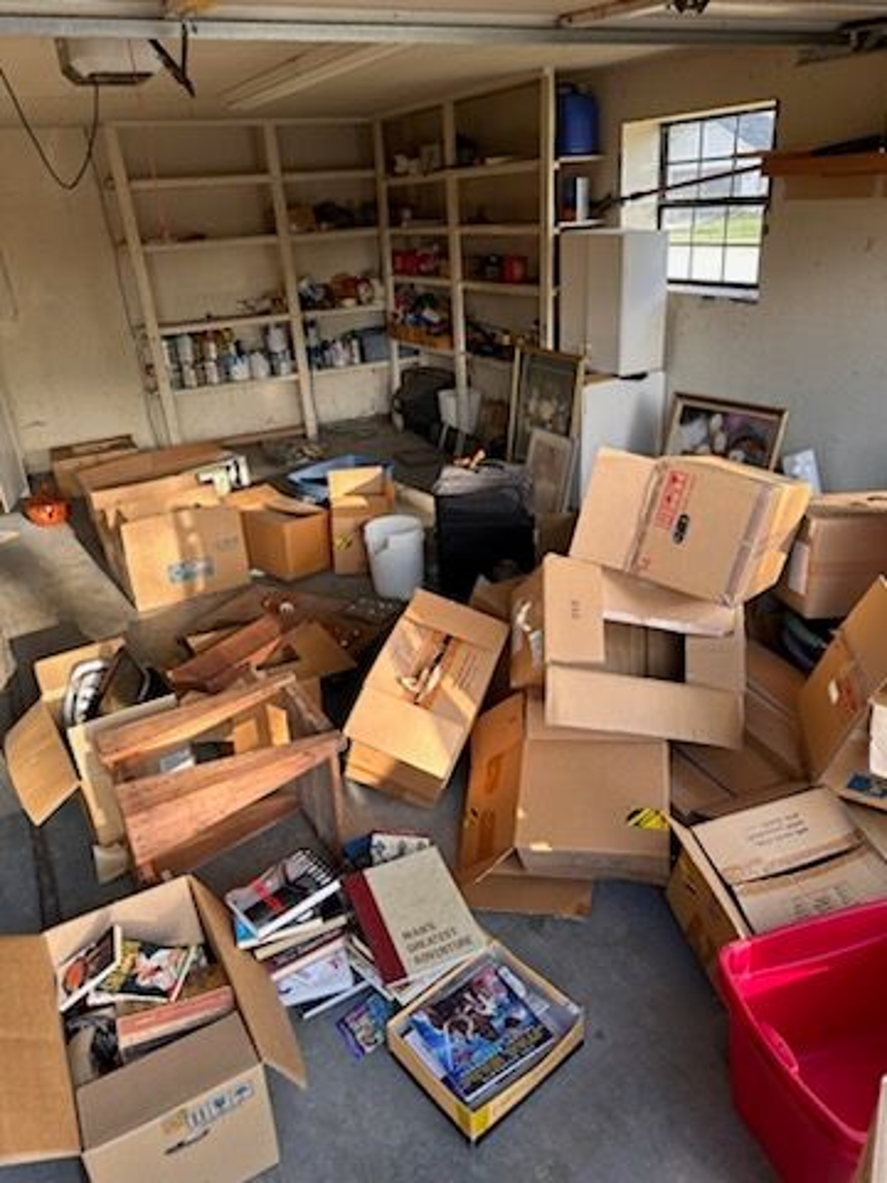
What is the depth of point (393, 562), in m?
3.557
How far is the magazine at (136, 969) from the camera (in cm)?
171.8
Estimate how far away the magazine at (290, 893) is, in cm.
189.8
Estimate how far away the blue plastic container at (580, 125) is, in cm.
412.9
